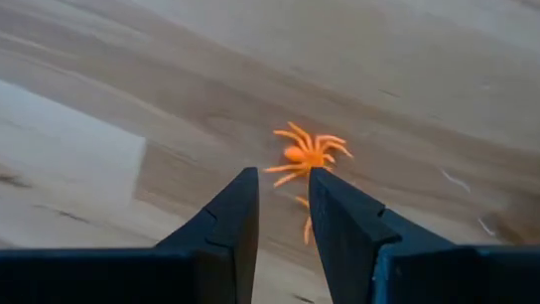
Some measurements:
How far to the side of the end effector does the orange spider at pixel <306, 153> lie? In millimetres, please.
Laterally, the orange spider at pixel <306, 153> lies away from the gripper tips by 11 millimetres right.
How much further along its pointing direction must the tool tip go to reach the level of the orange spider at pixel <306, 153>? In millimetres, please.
The orange spider at pixel <306, 153> lies ahead of the gripper tips, along the gripper axis, by 32 millimetres.
